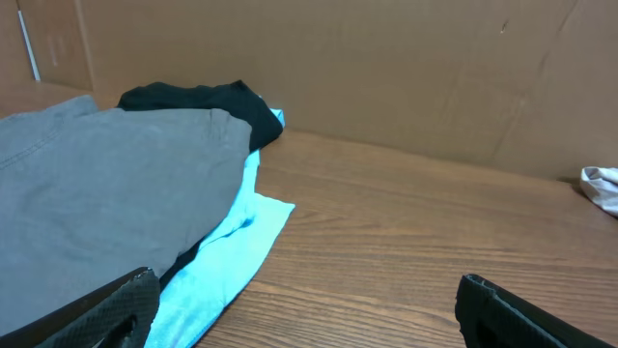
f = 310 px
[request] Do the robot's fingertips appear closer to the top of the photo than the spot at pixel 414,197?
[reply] No.
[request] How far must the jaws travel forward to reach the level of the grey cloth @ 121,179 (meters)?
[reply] Close to 0.219 m.
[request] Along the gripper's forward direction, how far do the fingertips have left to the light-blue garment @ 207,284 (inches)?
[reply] Around 4.7 in to go.
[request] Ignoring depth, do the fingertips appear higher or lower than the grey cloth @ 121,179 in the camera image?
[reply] In the camera image, the fingertips appear lower than the grey cloth @ 121,179.
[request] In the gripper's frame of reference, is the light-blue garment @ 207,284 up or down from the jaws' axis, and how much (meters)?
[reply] You'd move 0.122 m down.
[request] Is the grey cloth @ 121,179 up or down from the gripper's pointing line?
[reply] Shift down.
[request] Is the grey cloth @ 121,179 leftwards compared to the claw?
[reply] Yes
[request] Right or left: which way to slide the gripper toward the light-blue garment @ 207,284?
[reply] Hmm, left.
